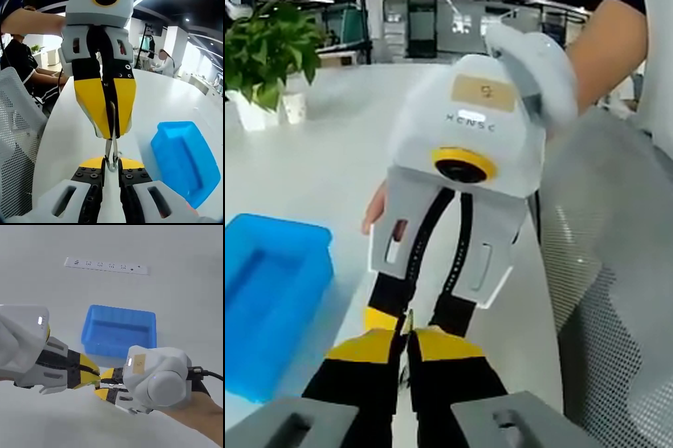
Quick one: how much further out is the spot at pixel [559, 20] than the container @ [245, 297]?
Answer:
About 416.6 centimeters.
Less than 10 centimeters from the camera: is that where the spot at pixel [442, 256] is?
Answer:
No.
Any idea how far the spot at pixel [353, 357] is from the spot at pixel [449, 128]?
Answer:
About 8.7 centimeters.
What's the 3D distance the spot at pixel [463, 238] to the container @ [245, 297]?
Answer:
About 22.2 centimeters.
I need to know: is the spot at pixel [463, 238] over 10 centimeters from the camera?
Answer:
Yes.
